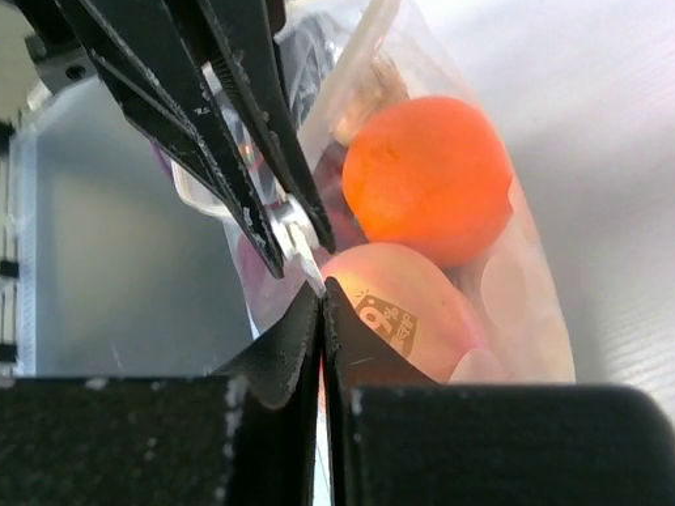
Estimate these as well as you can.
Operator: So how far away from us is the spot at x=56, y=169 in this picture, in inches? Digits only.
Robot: 28.4
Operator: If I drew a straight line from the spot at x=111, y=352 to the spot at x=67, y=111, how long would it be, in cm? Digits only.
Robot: 40.8
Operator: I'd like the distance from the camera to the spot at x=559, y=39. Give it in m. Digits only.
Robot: 0.385
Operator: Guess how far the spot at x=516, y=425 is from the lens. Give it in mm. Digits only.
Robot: 36
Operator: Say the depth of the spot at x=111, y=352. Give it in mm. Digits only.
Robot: 556
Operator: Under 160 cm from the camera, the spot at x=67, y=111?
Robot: yes
